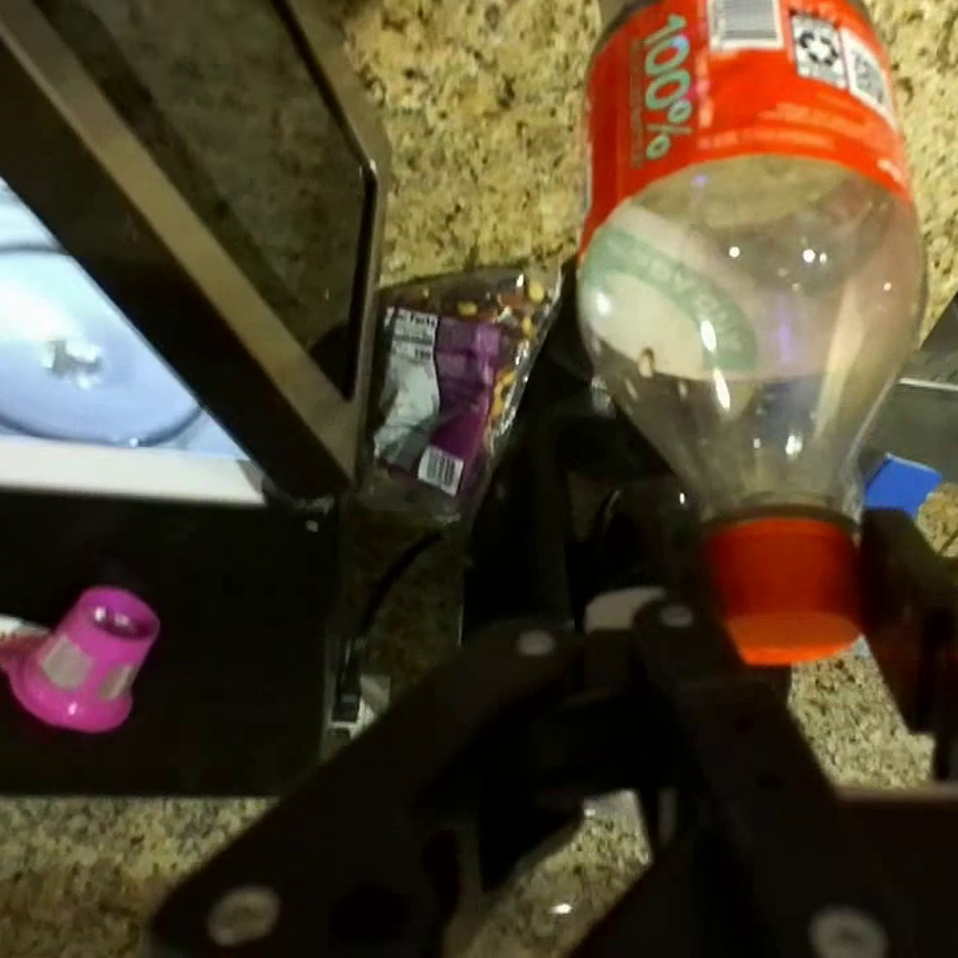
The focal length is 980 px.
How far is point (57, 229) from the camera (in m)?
0.30
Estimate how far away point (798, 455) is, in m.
0.16
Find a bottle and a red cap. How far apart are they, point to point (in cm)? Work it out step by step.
Bottle: at (749, 274), depth ≈ 16.3 cm
Red cap: at (785, 580), depth ≈ 15.4 cm
Gap across the image ≈ 5.0 cm
Depth gap = 16.3 − 15.4 = 0.9 cm
Straight-line distance = √(gap across the image² + depth gap²) = √(5.0² + 0.9²) = 5.1 cm
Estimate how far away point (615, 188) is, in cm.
17.6
